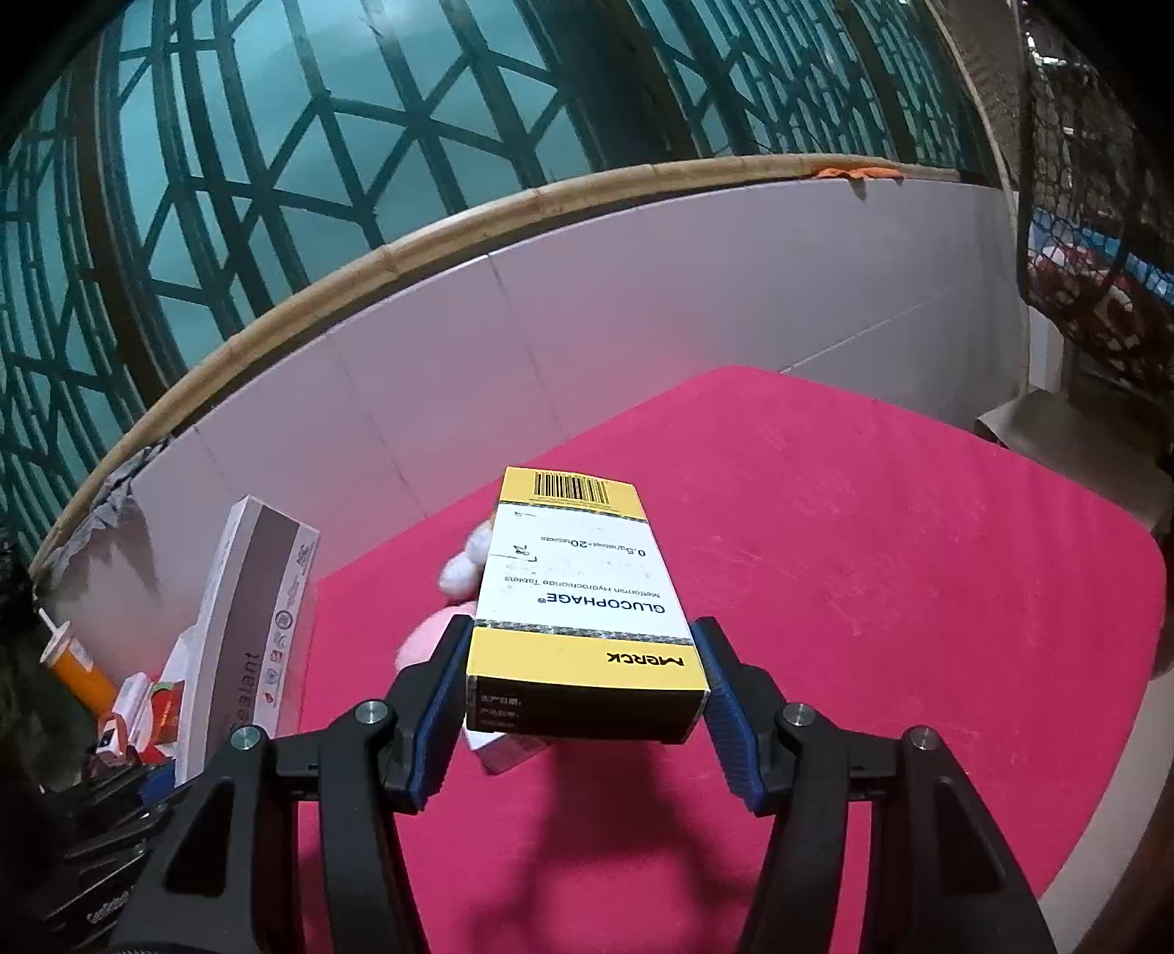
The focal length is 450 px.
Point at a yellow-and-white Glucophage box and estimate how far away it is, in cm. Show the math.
Pixel: (580, 595)
Opposite edges: (477, 596), (687, 619)
Size in pixels = sqrt((687 - 477)^2 + (619 - 596)^2) = 211 px
Physical size ≈ 5.5 cm
Distance from the camera = focal length * physical size / size in pixels = 450 * 5.5 / 211 = 11.7 cm
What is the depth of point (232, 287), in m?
0.490
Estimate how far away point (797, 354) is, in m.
0.634
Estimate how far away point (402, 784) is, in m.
0.061
